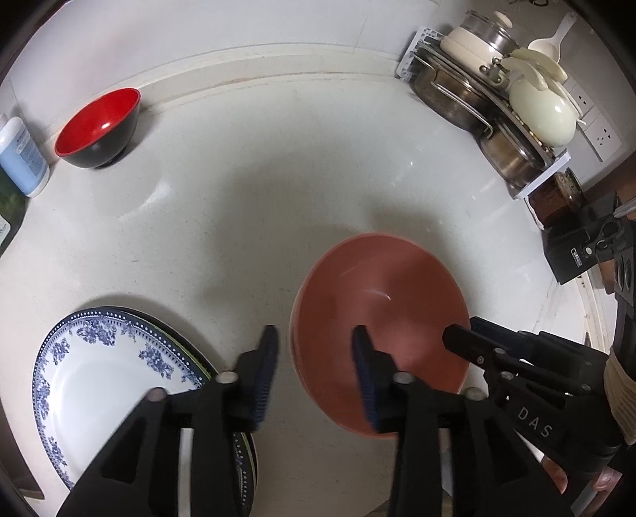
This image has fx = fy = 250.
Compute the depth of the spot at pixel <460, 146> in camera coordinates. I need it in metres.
Roughly 0.359 m from the viewpoint.
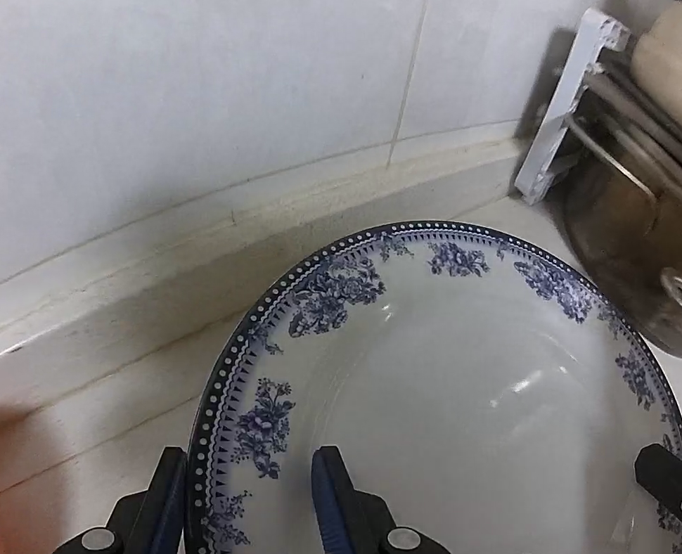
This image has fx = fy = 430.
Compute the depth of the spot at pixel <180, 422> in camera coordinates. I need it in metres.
Roughly 0.159 m from the viewpoint.
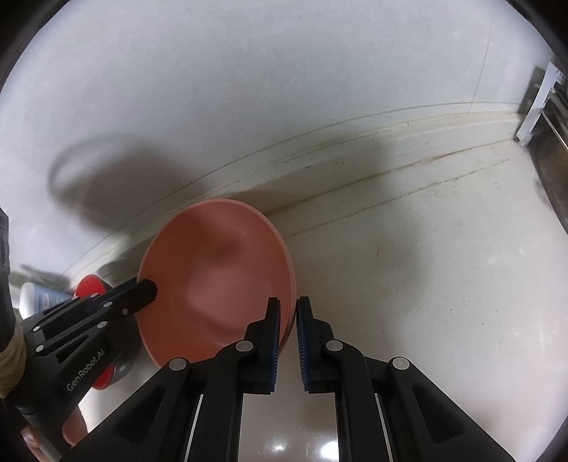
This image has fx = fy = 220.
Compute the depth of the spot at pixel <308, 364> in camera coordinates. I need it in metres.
Roughly 0.070 m from the viewpoint.
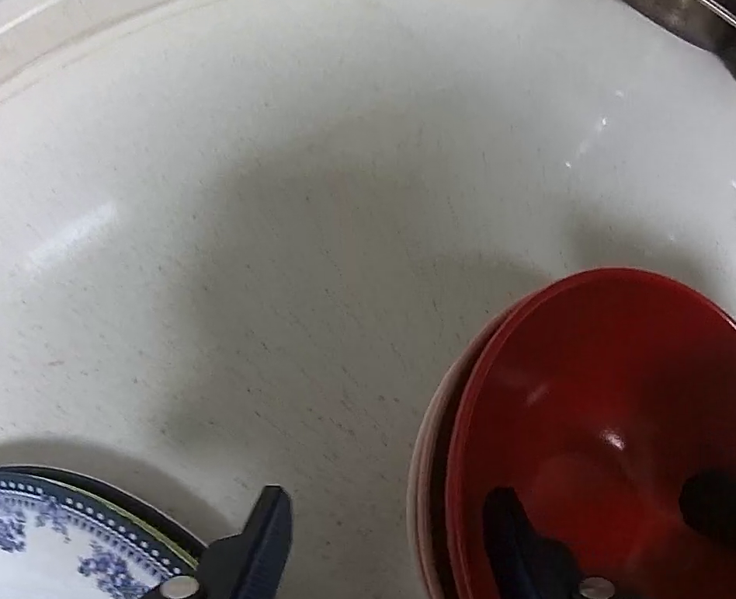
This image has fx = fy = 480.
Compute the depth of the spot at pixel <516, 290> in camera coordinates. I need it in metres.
Roughly 0.198 m from the viewpoint.
